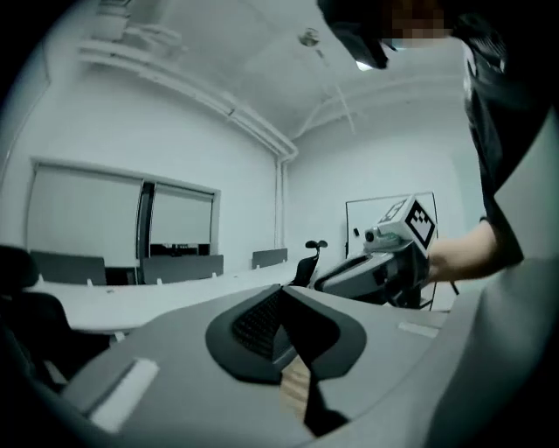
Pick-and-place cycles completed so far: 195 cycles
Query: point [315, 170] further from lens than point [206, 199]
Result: Yes.
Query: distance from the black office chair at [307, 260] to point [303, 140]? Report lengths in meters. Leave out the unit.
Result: 2.46
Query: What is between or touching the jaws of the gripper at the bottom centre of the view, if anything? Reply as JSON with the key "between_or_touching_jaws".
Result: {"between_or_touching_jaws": "a light brown, wood-coloured piece"}
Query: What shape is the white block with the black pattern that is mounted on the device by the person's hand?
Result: It is shaped like a cube.
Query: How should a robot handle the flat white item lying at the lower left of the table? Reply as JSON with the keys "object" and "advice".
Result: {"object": "flat white item", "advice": "Pinch it gently by an edge and lift it slowly off the table."}
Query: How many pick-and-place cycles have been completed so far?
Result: 195 cycles
